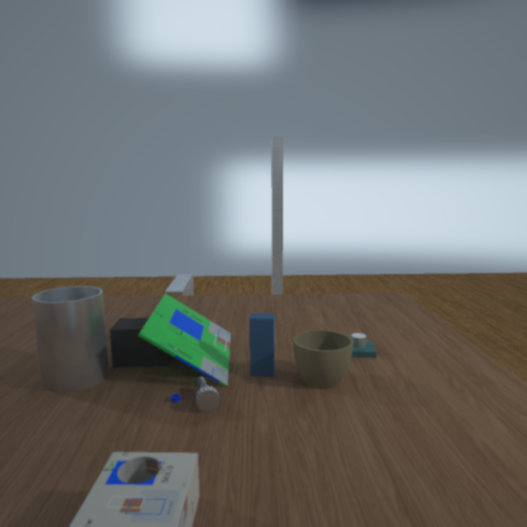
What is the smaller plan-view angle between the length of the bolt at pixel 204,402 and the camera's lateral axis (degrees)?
73
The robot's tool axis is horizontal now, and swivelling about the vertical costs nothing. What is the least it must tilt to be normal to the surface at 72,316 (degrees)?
0
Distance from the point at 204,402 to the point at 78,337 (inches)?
6
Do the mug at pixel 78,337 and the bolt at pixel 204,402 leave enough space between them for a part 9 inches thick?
No.
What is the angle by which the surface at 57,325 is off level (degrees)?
90
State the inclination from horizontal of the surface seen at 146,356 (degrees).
90
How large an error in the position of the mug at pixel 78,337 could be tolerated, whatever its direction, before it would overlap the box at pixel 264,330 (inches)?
7
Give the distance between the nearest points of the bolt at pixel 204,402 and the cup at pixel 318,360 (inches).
4
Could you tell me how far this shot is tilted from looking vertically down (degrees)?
79
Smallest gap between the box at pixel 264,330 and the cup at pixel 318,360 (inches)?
1
